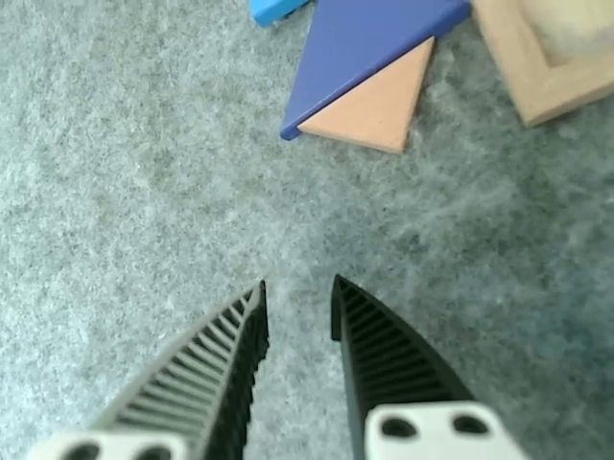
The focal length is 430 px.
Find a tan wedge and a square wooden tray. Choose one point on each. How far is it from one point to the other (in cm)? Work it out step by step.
Tan wedge: pixel (369, 109), depth ≈ 13.2 cm
Square wooden tray: pixel (537, 80), depth ≈ 11.3 cm
Offset in the image plane ≈ 4.1 cm
Depth offset = 13.2 − 11.3 = 1.9 cm
Total distance = √(offset in the image plane² + depth offset²) = √(4.1² + 1.9²) = 4.5 cm
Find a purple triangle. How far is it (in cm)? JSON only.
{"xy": [374, 43], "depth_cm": 13.1}
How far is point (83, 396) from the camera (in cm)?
19.3
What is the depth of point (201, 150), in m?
0.17
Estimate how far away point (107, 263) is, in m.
0.19
